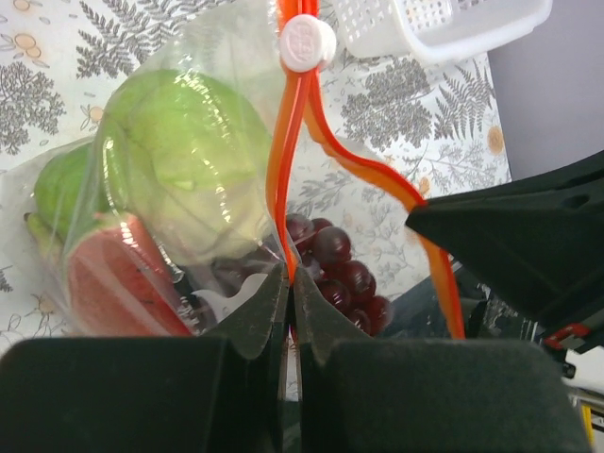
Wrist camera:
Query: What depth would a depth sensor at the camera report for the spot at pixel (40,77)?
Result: 250 millimeters
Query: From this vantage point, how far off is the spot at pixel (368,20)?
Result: 325 millimeters
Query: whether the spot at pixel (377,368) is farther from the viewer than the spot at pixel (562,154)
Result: no
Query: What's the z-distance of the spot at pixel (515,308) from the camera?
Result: 190 millimeters
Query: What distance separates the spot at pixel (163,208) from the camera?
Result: 146 millimeters
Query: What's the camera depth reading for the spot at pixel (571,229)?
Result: 155 millimeters
